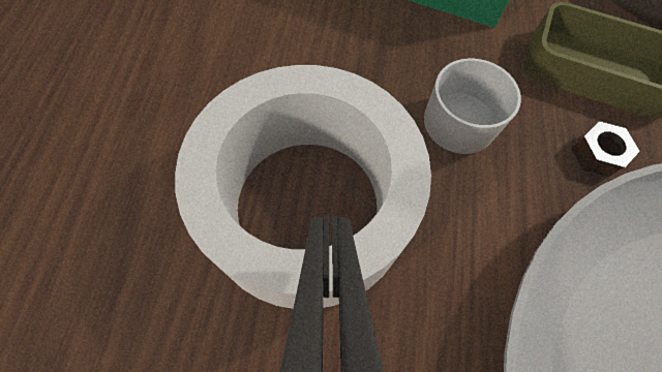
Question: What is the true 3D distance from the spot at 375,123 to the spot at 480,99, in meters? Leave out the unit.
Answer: 0.099

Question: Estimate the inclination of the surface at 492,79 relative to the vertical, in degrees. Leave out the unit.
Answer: 2

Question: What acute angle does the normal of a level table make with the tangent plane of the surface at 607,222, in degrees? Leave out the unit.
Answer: 59

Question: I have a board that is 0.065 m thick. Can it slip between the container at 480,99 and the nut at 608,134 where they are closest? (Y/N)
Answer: N

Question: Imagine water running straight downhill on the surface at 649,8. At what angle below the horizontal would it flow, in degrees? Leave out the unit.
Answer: 90

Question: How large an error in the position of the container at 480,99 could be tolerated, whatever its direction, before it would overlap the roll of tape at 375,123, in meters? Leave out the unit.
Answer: 0.029

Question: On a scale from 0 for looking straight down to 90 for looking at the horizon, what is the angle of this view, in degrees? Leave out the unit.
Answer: 24

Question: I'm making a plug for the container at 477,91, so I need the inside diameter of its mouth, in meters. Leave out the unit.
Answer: 0.043

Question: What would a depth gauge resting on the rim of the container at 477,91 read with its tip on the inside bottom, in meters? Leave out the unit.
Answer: 0.028

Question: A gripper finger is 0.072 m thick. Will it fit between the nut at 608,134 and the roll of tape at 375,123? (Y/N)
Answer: Y

